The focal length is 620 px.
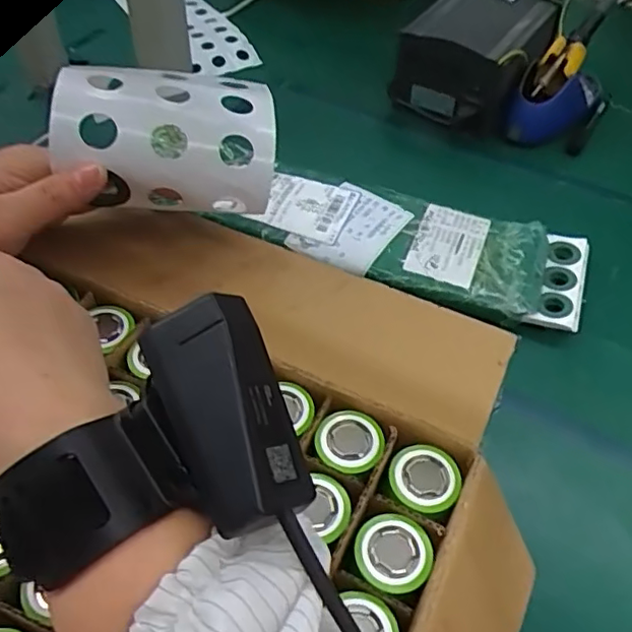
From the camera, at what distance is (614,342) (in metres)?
0.534

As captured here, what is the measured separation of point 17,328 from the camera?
210mm

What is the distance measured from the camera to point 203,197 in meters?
0.327

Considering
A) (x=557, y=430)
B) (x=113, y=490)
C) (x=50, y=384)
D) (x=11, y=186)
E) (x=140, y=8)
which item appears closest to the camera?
(x=113, y=490)

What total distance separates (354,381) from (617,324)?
1.123ft

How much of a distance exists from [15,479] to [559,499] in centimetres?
39.8

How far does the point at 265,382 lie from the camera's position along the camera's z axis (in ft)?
0.632

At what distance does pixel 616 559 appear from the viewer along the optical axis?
42.3cm

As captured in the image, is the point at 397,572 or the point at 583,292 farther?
the point at 583,292

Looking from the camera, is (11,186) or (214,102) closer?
(11,186)

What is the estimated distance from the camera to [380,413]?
0.976 ft

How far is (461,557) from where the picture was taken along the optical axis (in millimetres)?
258

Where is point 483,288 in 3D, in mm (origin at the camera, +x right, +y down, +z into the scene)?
(150, -25, 553)

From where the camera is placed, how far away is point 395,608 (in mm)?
246

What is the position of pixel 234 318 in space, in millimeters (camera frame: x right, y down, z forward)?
(-26, 1, 194)

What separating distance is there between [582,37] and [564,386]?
44.8cm

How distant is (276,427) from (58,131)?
0.210 m

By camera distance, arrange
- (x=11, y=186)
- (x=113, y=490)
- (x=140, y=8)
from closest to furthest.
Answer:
1. (x=113, y=490)
2. (x=11, y=186)
3. (x=140, y=8)

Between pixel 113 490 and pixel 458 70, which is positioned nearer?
pixel 113 490

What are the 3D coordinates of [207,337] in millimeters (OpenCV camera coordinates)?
(-33, 7, 191)

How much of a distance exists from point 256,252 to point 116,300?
0.090 meters

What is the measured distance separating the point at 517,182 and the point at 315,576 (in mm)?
661

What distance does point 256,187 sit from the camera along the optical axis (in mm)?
338
